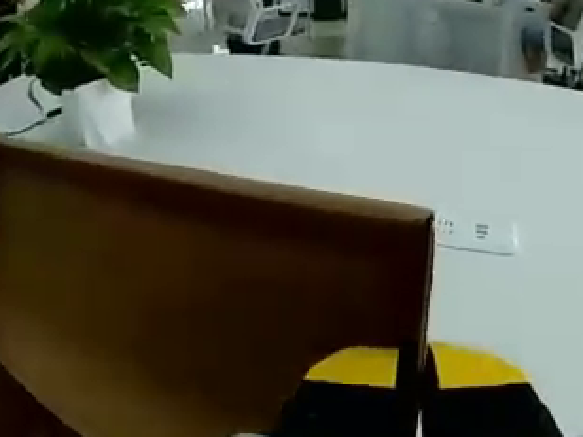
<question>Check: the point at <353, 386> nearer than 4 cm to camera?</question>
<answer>no</answer>
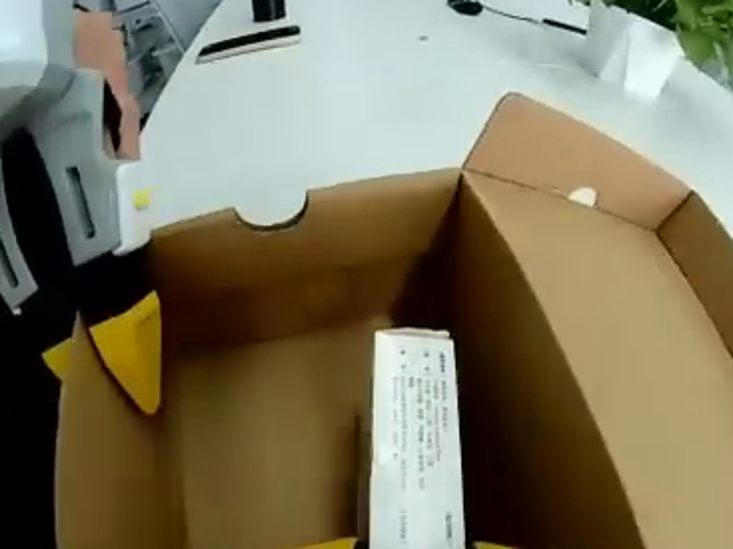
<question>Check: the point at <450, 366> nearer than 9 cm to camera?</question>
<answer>no</answer>
